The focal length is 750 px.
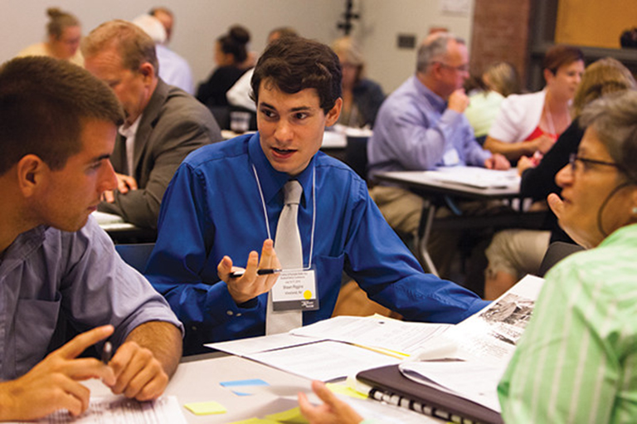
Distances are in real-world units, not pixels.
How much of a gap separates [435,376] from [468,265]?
3.64 metres

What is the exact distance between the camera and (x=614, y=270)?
0.88 metres

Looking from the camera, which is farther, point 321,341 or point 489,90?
point 489,90

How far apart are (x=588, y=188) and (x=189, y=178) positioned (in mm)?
1205

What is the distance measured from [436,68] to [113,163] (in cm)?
223

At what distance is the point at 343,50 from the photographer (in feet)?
23.8

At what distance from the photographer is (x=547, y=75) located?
5.09 meters

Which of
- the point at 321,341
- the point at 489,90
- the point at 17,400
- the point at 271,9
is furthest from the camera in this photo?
the point at 271,9

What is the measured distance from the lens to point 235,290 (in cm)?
168

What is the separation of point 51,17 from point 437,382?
6869mm

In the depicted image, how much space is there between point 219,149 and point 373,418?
1091 millimetres

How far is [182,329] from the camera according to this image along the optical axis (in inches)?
63.6

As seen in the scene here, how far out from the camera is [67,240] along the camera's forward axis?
1.54 m

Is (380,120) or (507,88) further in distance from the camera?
(507,88)

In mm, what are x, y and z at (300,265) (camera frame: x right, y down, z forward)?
(-47, 142, 1964)

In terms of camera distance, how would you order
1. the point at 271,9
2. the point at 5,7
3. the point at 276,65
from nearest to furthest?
1. the point at 276,65
2. the point at 5,7
3. the point at 271,9

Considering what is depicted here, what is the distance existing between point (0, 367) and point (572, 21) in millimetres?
7946

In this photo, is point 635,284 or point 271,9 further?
point 271,9

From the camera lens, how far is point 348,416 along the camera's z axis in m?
1.12

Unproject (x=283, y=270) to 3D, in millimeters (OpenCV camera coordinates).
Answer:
(-89, 149, 1885)

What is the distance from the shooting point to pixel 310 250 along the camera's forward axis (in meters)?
2.01

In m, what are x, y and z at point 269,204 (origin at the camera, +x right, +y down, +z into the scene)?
(-0.13, -0.02, 2.01)

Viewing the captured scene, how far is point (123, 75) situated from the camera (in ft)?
10.4
